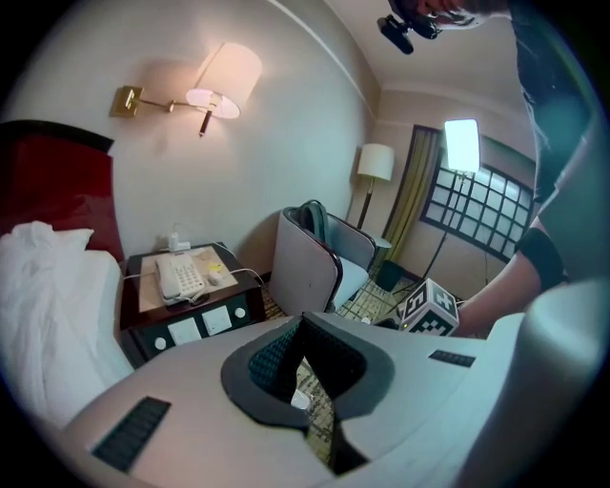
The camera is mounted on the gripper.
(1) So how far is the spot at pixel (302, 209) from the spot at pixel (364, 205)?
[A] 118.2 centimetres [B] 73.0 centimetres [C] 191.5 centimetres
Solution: A
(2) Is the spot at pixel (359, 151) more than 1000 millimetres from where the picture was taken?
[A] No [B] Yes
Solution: B
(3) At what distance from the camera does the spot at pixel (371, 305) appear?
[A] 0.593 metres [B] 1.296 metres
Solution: B
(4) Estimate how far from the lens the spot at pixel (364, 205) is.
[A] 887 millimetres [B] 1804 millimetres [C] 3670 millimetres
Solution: B
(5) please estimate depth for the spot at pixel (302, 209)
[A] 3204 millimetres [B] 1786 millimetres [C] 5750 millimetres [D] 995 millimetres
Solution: D
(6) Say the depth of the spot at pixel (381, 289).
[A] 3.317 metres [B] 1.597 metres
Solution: B
